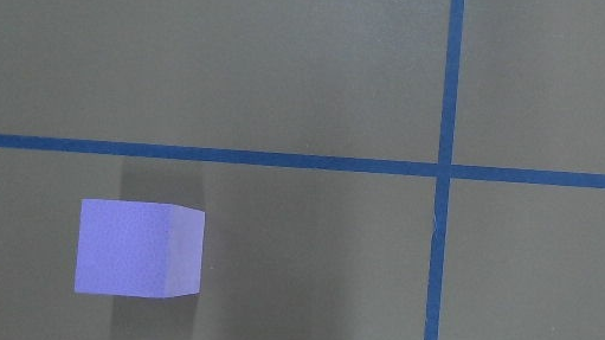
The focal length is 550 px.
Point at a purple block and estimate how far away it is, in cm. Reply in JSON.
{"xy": [141, 248], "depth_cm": 34.9}
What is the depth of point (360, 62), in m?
0.408
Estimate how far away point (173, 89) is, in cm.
41.5
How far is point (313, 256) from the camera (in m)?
0.405
